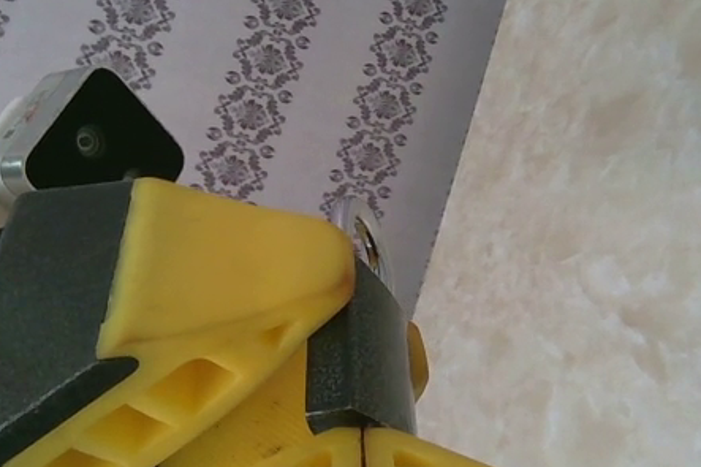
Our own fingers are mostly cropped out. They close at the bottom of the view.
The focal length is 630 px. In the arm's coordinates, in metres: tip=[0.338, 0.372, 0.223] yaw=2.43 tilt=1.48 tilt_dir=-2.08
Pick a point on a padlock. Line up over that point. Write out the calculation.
Padlock: at (361, 353)
Spot straight below the gripper: (360, 460)
Offset right in the image ≈ 0.010 m
Offset up in the image ≈ 0.011 m
Image right, in the arm's axes = (cos(yaw), sin(yaw)) = (cos(2.43), sin(2.43)) = (-0.757, 0.653)
Image up, in the arm's axes = (-sin(yaw), cos(yaw)) = (-0.653, -0.757)
Move = offset right × image right + offset up × image up = 0.010 × (-0.757, 0.653) + 0.011 × (-0.653, -0.757) = (-0.015, -0.002) m
New position = tip + move = (0.338, 0.372) + (-0.015, -0.002) = (0.323, 0.370) m
Distance to move = √((-0.015)² + (-0.002)²) = 0.015 m
Lined up before the move (within 0.02 m)? 0.015 < 0.02, so yes
